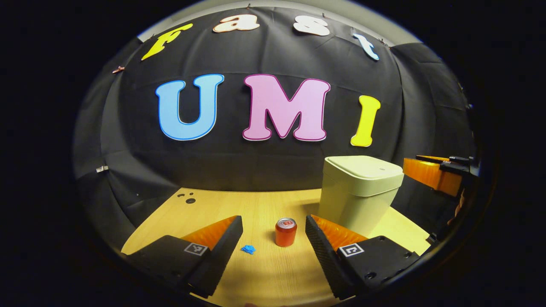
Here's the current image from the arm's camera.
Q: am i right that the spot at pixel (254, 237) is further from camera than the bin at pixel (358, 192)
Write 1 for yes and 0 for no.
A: 1
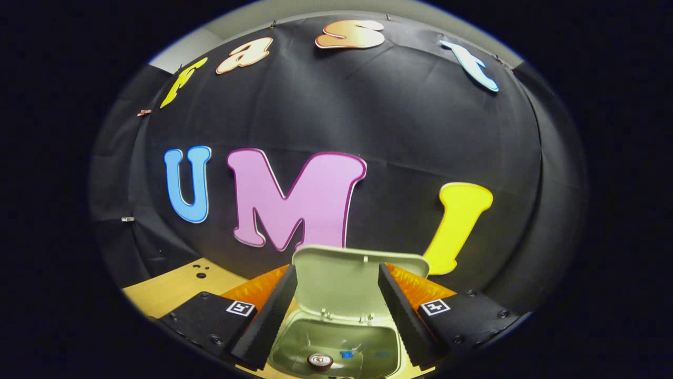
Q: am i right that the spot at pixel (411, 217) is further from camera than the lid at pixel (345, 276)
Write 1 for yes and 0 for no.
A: 1
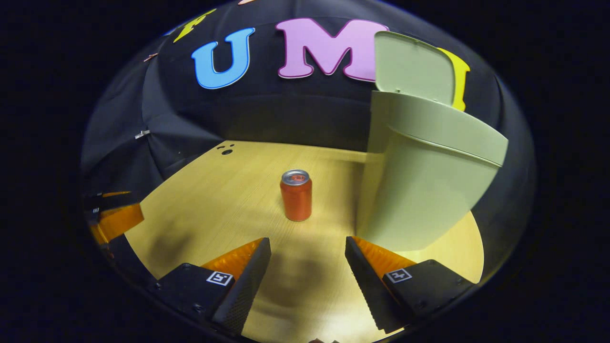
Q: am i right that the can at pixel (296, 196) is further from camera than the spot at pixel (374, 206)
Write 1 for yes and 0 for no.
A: 1
